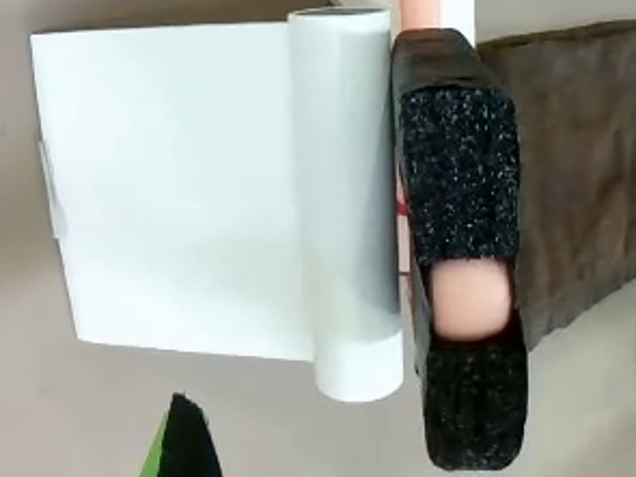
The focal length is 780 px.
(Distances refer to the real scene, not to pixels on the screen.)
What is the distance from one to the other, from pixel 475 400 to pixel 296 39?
0.097 m

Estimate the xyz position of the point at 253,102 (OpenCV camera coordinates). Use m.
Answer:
(-0.018, -0.037, 0.208)

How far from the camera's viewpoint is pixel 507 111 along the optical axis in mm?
127

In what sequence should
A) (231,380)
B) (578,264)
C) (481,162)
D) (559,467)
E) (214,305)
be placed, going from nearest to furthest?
(481,162) < (214,305) < (231,380) < (578,264) < (559,467)

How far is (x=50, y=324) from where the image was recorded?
0.251m

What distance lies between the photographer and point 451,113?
5.05 inches

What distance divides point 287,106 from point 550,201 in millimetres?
233

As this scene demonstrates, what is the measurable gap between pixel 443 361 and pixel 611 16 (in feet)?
1.091

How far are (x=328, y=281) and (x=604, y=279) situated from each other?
0.294m

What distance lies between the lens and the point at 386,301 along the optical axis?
209 mm

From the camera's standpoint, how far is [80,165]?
23.2cm

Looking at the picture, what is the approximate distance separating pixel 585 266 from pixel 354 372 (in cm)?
26.0

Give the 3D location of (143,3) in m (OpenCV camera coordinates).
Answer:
(-0.058, -0.076, 0.243)

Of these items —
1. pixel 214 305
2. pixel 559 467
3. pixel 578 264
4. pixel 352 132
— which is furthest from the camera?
pixel 559 467

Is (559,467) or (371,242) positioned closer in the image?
(371,242)

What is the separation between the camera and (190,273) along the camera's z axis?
9.22 inches

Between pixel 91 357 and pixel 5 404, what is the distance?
35 mm

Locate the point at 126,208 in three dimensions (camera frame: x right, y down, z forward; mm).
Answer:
(-59, -9, 233)

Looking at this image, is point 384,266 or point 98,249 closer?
point 384,266

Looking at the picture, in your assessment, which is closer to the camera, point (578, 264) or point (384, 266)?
point (384, 266)

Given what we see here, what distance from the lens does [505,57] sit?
1.136 ft

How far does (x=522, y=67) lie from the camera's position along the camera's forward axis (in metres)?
0.357

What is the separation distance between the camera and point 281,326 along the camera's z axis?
0.230 metres
